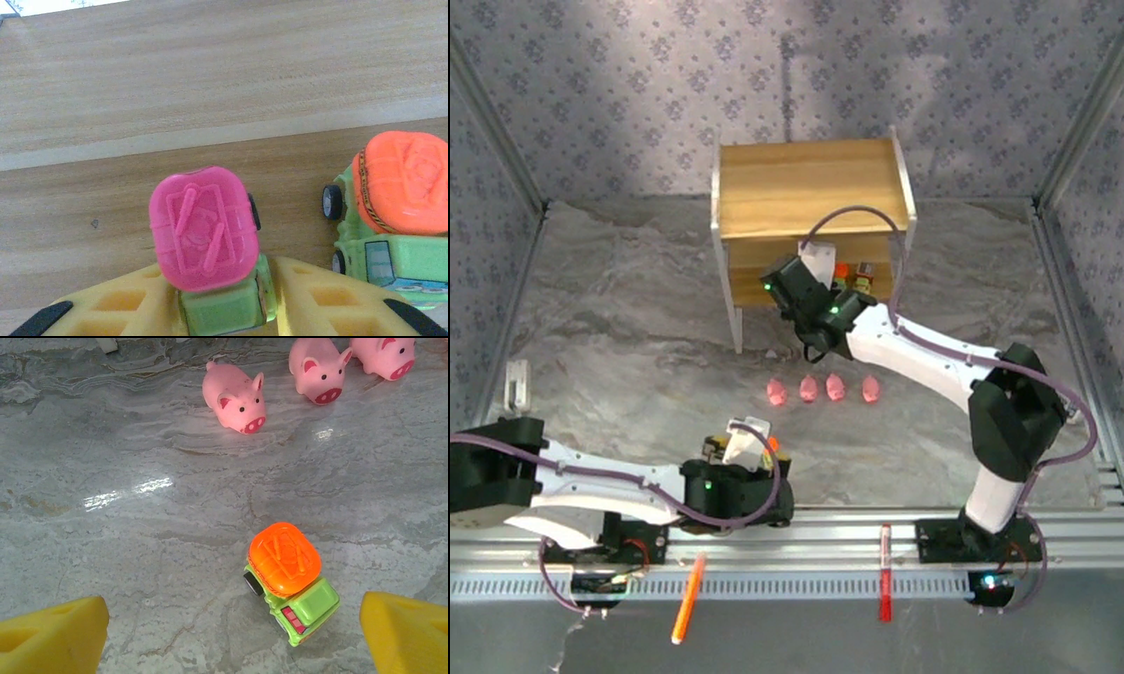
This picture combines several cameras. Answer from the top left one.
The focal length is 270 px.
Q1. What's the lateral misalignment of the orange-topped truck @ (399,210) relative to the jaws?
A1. right 4.4 centimetres

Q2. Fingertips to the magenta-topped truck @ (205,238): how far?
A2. 3.2 centimetres

